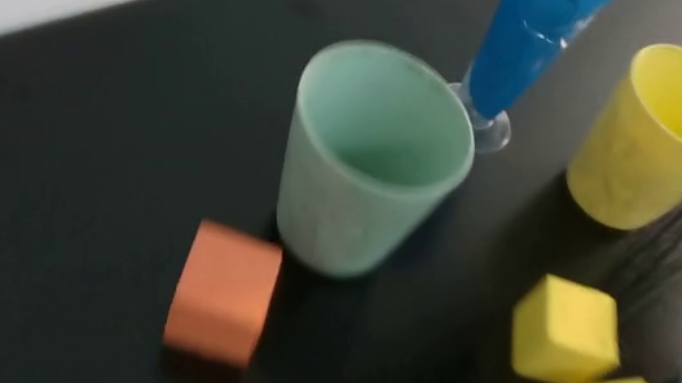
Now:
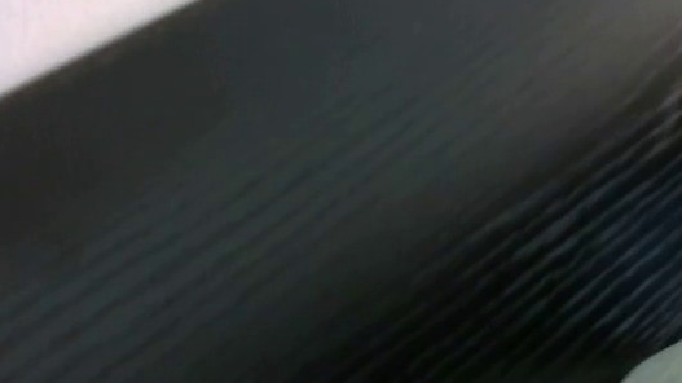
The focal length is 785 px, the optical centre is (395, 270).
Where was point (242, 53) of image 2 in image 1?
[119, 49]
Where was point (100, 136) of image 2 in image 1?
[38, 76]
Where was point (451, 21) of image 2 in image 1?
[241, 48]
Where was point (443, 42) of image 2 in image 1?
[235, 56]
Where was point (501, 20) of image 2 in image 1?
[271, 50]
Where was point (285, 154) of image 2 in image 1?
[137, 94]
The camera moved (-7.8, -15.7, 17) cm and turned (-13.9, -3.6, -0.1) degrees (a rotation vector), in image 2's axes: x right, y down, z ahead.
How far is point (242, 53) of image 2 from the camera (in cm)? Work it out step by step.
Match in image 1: (119, 49)
Lens distortion: small
Corrected for the turn = (119, 49) rotated by (13.9, 3.6, 0.1) degrees = (148, -169)
Disparity in y = -169 − 53 = -222 px
Pixels from centre = -169 − 270 = -439 px
Depth = (focal length × move down − pixels from centre × move ahead) ÷ disparity = (785 × (-15.7) − (-439) × 17) ÷ (-222) = (-12324.5 − (-7463)) ÷ (-222) = -4861.5 ÷ (-222) = 21.9 cm
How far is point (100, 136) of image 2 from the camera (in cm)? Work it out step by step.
Match in image 1: (38, 76)
Lens distortion: small
Corrected for the turn = (38, 76) rotated by (13.9, 3.6, 0.1) degrees = (66, -135)
Disparity in y = -135 − 136 = -271 px
Pixels from centre = -135 − 270 = -405 px
Depth = (focal length × move down − pixels from centre × move ahead) ÷ disparity = (785 × (-15.7) − (-405) × 17) ÷ (-271) = (-12324.5 − (-6885)) ÷ (-271) = -5439.5 ÷ (-271) = 20.1 cm
